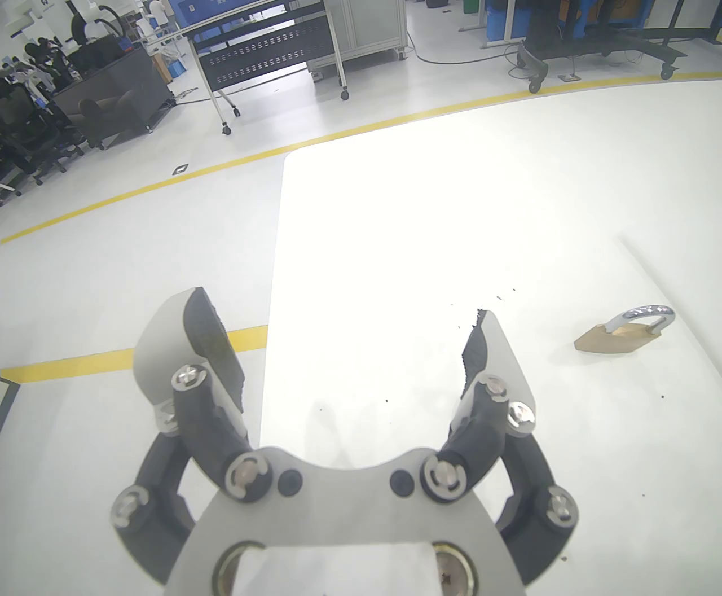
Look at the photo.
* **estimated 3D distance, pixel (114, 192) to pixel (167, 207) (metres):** 0.918
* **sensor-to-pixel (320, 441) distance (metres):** 0.209
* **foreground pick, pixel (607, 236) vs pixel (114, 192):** pixel (607, 236)
